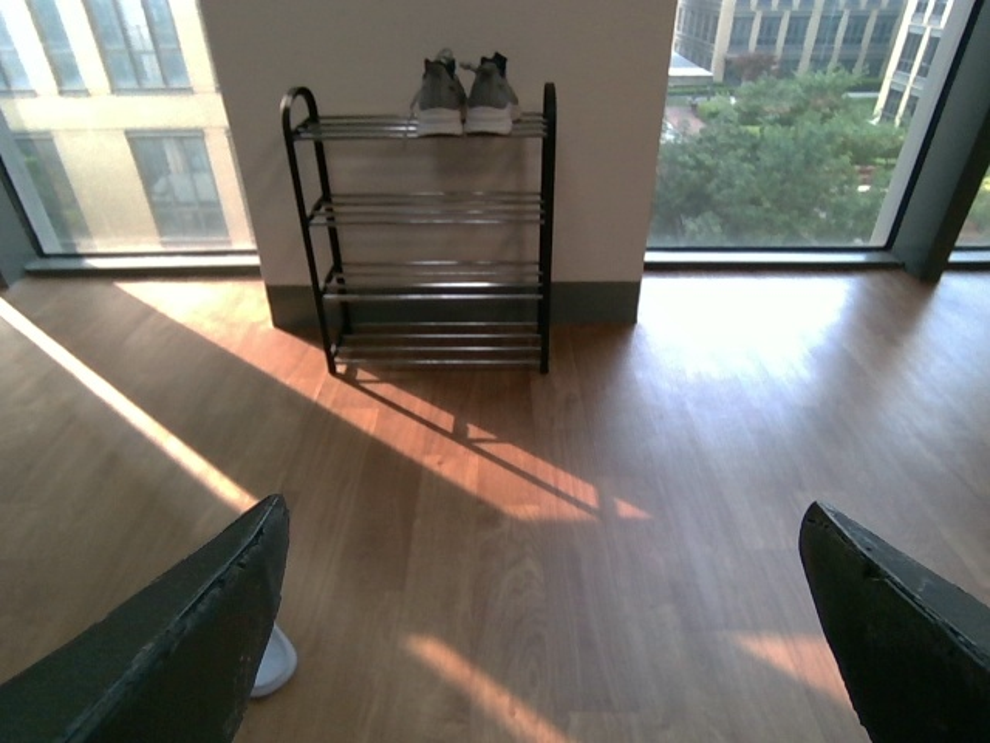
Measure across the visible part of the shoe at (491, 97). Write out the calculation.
Real size ≈ 11.5 cm
Opposite edges: (489, 58), (493, 132)
Size in pixels = √((493 - 489)² + (132 - 58)²) = 74 px
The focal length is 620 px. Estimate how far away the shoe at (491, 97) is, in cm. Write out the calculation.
Depth = focal length × real size / size in pixels = 620 × 11.5 / 74 = 96.4 cm
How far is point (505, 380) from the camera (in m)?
1.244
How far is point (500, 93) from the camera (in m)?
1.018
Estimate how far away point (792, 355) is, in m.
1.338
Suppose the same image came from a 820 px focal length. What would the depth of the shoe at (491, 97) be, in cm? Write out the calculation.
Depth = focal length × real size / size in pixels = 820 × 11.5 / 74 = 127.4 cm
